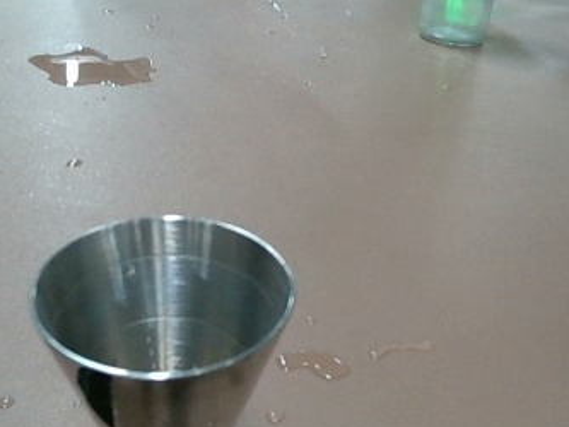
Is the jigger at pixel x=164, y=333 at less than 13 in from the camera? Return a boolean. True
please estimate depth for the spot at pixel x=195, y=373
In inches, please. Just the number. 4.3
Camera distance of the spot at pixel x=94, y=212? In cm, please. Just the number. 36.8
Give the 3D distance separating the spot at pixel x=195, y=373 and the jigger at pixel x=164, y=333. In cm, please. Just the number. 4.1
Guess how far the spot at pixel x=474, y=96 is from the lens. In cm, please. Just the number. 58.2
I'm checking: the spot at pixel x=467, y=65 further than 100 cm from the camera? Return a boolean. False
